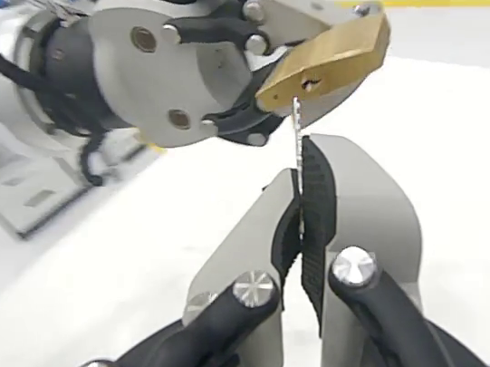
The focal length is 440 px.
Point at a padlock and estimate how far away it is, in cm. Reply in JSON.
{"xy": [330, 61], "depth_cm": 15.1}
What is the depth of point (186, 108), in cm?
20.6
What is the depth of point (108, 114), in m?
0.22
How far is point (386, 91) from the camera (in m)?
0.53
